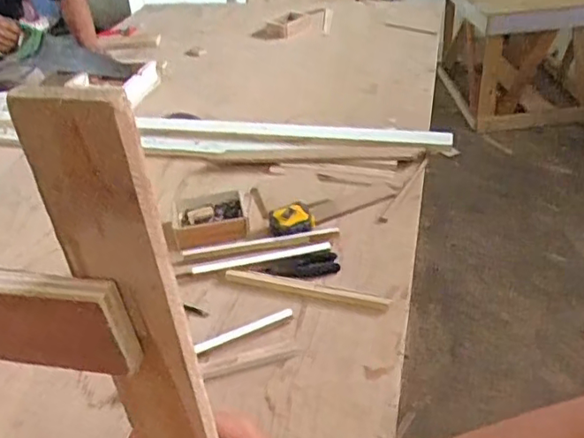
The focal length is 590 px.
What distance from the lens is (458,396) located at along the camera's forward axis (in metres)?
1.739

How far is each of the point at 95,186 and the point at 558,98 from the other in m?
2.660

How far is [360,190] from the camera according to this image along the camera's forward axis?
1225 millimetres

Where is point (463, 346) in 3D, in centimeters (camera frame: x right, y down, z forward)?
(51.7, 38.5, 176.9)

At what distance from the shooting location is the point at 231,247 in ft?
3.469

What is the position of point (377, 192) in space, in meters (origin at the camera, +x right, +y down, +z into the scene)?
(0.177, -0.056, 1.213)

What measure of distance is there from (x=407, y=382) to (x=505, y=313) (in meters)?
0.364

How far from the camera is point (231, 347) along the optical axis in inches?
34.59

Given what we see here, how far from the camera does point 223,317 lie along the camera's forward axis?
3.154ft

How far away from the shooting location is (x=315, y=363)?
2.839ft

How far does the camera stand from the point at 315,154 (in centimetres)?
131.1

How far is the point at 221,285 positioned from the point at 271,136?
0.487 meters

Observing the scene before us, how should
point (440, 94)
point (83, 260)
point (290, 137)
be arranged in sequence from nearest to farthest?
point (83, 260) < point (290, 137) < point (440, 94)

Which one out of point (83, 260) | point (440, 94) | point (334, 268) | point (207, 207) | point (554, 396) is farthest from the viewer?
point (440, 94)

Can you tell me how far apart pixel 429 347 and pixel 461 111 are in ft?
4.196

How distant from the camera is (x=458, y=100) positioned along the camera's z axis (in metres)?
2.682

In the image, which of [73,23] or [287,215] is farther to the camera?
[73,23]

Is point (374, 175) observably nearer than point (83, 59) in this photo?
Yes

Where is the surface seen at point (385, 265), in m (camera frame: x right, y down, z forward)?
(0.163, 0.081, 1.020)

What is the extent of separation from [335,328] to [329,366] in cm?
7.0

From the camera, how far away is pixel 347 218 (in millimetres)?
1109

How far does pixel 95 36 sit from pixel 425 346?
4.691 feet

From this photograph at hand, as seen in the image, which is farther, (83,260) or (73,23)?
(73,23)
